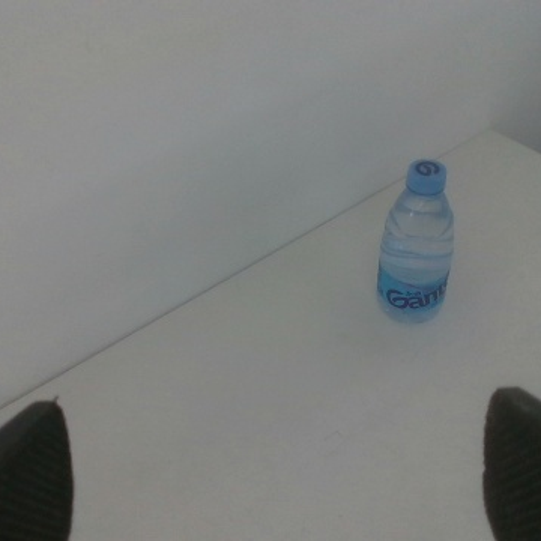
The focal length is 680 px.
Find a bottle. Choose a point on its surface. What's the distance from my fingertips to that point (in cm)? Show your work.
Where the fingertips would meet: at (276, 448), depth ≈ 11.9 cm
Bottle: at (420, 224), depth ≈ 57.7 cm
Ahead = object depth - fingertip depth = 57.7 - 11.9 = 45.8 cm
Right of the fingertips ≈ 13.7 cm
Down from the fingertips ≈ -7.1 cm
Total distance = √(ahead² + right² + down²) = √(45.8² + 13.7² + (-7.1)²) = 48.3 cm
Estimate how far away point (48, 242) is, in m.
0.572
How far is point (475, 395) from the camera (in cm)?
60.9
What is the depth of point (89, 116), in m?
0.525
